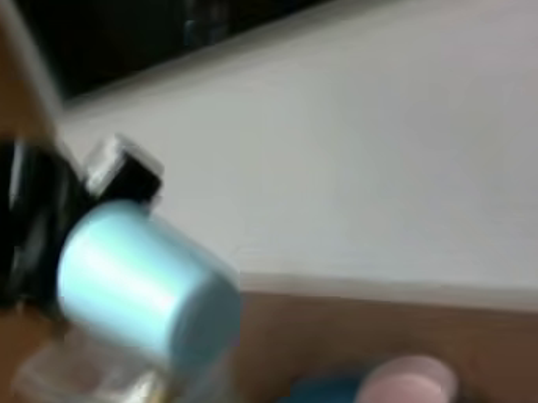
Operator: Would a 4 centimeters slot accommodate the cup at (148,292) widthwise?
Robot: no
